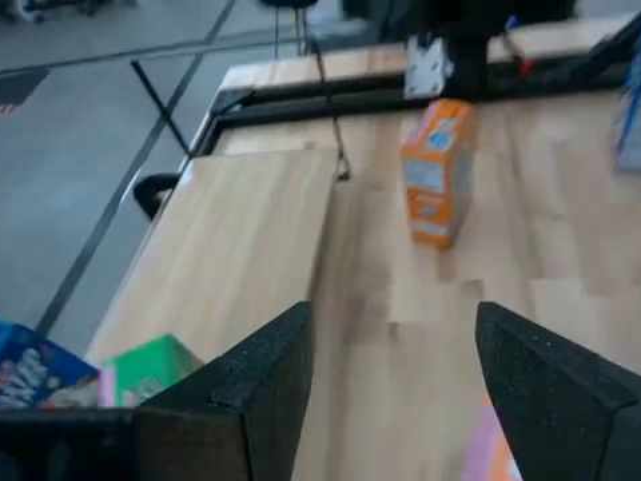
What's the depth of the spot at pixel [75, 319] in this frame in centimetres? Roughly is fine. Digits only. 168
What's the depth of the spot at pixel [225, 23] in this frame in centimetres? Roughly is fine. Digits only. 306
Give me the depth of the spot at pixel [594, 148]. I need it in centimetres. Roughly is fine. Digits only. 47
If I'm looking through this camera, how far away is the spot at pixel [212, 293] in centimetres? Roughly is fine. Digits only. 42
